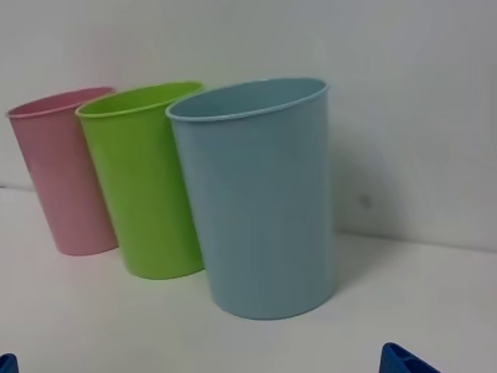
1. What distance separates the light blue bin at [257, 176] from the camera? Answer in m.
0.443 m, roughly.
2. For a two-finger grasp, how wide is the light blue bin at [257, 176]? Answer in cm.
Somewhere near 14.0 cm.
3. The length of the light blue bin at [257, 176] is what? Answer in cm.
Best guess, 26.4 cm.
